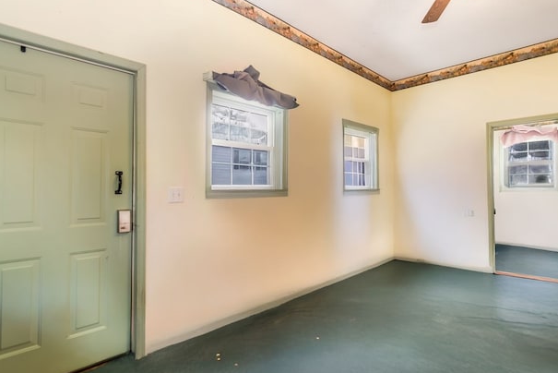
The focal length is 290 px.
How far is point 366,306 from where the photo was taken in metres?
3.10

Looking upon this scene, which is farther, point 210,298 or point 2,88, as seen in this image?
point 210,298

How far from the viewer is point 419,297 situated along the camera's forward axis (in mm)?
3362

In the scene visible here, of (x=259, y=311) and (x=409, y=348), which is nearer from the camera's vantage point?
(x=409, y=348)

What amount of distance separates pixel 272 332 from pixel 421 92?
4.44m

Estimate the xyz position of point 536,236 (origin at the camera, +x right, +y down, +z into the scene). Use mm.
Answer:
(5144, 1007, 5816)

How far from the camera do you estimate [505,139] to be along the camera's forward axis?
609cm

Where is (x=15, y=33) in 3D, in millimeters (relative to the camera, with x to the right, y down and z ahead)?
(-1551, -897, 1694)

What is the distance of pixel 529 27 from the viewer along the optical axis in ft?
11.3

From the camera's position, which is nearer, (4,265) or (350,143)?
(4,265)

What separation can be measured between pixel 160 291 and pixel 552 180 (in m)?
7.29

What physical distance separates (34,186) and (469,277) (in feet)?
16.4

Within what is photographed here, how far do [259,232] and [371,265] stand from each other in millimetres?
2462

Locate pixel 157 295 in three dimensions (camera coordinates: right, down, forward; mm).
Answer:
(-946, 849, 2229)

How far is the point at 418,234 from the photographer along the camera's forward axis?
495 centimetres

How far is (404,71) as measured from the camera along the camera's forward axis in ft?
15.4

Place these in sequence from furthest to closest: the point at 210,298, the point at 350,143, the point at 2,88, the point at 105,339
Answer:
the point at 350,143
the point at 210,298
the point at 105,339
the point at 2,88

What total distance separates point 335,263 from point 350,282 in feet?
1.07

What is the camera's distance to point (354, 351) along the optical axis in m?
2.25

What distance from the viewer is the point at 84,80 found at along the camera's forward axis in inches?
78.0

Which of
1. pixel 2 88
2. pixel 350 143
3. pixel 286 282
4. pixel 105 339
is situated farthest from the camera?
pixel 350 143

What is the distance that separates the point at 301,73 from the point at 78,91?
232 cm

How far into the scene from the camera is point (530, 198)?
5904mm
